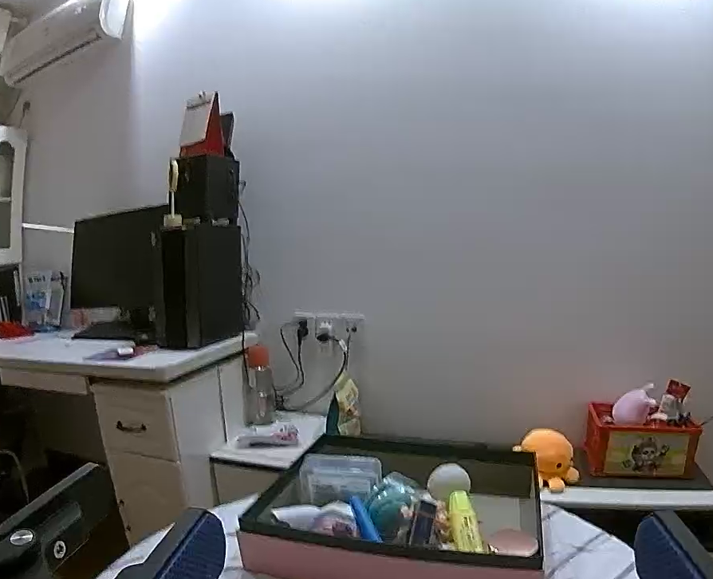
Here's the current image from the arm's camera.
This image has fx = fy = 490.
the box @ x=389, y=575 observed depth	0.364 m.
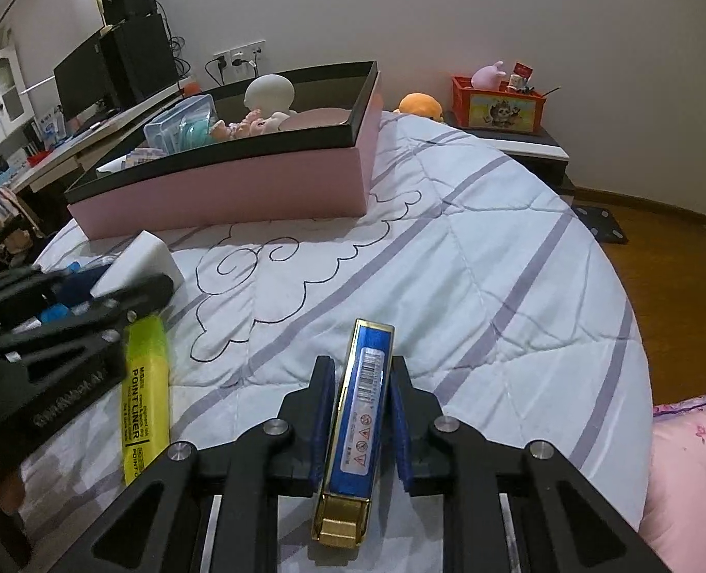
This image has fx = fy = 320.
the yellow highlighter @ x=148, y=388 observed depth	0.113 m.
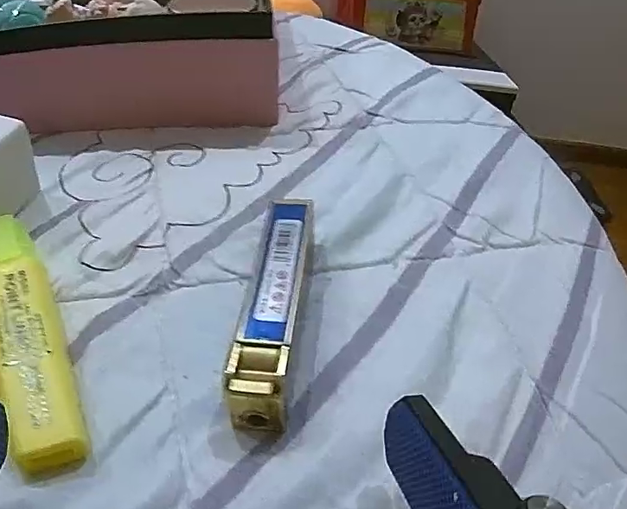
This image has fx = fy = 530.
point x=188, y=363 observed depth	0.150 m.
